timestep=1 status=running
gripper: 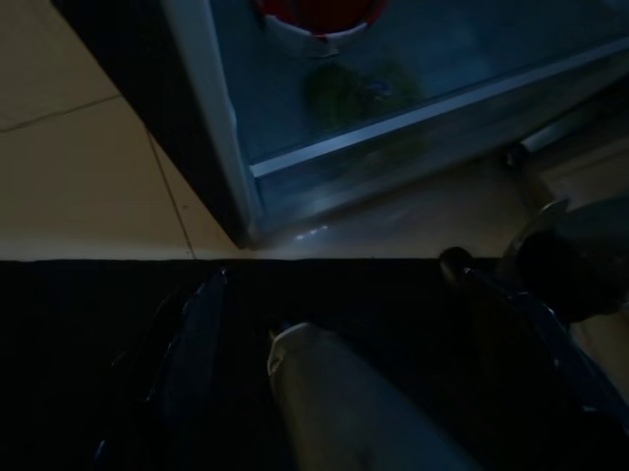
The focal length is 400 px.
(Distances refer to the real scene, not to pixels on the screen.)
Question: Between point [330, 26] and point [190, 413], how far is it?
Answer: It's about 14.5 inches.

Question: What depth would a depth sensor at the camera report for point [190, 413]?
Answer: It's roughly 3.2 inches from the lens.

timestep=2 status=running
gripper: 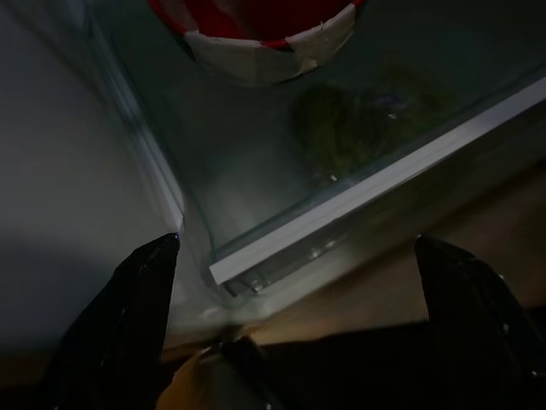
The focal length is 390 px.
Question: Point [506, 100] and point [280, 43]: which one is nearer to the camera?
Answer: That's point [280, 43].

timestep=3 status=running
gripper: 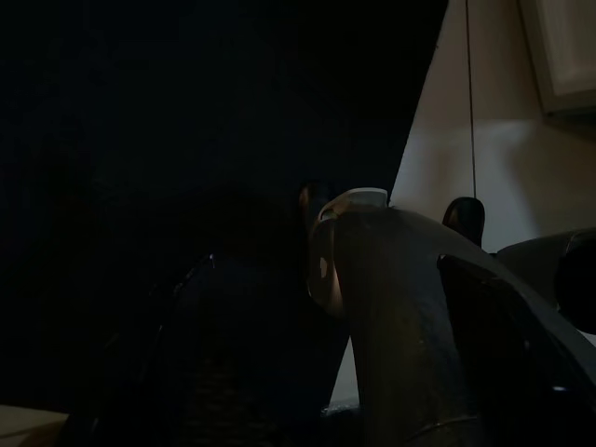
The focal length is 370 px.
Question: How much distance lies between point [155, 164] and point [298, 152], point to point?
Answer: Somewhere around 8.9 inches.

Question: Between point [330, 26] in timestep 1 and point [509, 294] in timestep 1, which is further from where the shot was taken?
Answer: My answer is point [330, 26] in timestep 1.

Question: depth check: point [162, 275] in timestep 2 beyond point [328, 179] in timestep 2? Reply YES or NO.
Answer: NO

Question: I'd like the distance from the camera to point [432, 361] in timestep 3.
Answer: Maybe 3.9 inches.

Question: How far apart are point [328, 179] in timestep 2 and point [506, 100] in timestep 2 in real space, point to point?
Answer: They're about 7.4 inches apart.

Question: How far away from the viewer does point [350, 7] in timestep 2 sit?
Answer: I'd say 7.5 inches.

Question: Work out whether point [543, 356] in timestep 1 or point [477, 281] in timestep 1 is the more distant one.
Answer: Point [477, 281] in timestep 1 is the more distant one.

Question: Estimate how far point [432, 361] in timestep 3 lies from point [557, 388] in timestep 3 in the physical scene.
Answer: Straight line: 1.6 inches.

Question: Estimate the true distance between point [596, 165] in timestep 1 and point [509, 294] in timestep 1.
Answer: About 24.4 inches, straight-line.

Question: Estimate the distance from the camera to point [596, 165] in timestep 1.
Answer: Roughly 22.4 inches from the viewpoint.

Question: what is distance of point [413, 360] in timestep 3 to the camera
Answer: Around 4.1 inches.

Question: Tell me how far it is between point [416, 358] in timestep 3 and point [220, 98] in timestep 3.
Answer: The distance is about 21.6 inches.

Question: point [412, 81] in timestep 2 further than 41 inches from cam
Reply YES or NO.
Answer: NO

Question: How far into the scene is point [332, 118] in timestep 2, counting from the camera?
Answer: Depth: 16.7 inches.

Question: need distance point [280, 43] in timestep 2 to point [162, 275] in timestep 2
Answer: ~5.5 inches

